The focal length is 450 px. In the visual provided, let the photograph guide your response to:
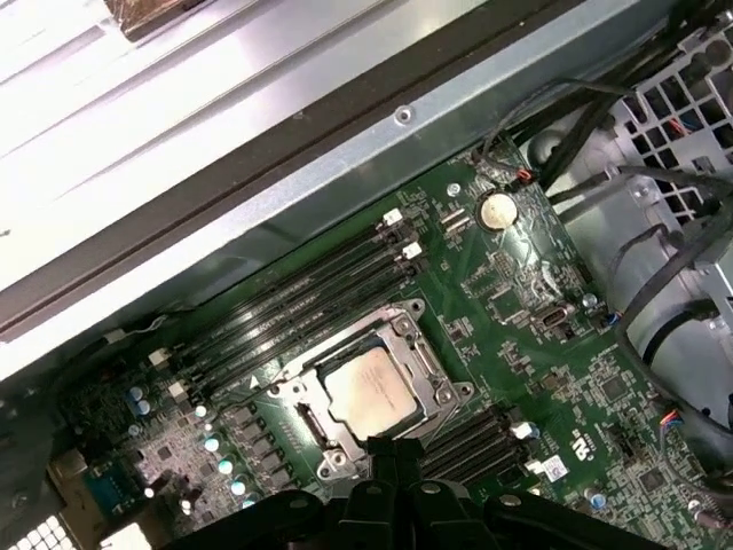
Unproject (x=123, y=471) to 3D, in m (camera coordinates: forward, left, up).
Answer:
(0.259, 0.141, -0.110)

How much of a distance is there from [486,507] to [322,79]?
251 millimetres

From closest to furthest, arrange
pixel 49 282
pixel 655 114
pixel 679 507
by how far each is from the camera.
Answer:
pixel 49 282 → pixel 655 114 → pixel 679 507

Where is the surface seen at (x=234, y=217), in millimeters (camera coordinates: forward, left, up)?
(110, 32, 15)

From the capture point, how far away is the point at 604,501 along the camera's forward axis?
253mm

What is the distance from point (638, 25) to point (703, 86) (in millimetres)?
41

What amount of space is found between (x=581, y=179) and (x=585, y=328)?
91 millimetres

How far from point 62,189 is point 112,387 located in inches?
5.03

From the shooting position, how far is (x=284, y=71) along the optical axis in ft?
0.910

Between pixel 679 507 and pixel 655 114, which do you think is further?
pixel 679 507

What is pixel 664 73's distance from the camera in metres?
0.217

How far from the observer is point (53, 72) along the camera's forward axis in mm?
278

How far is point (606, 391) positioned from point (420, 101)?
223 mm

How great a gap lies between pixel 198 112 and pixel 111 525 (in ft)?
0.791

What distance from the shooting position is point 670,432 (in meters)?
0.261

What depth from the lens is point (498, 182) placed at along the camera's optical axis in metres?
0.259

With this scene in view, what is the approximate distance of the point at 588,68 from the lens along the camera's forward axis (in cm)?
23.5

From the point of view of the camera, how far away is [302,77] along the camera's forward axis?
10.90 inches

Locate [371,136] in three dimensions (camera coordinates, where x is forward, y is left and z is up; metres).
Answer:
(0.110, -0.001, 0.035)

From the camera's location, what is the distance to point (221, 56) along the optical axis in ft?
0.913

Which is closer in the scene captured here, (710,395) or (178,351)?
(178,351)

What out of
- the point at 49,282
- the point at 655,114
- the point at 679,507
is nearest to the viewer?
the point at 49,282
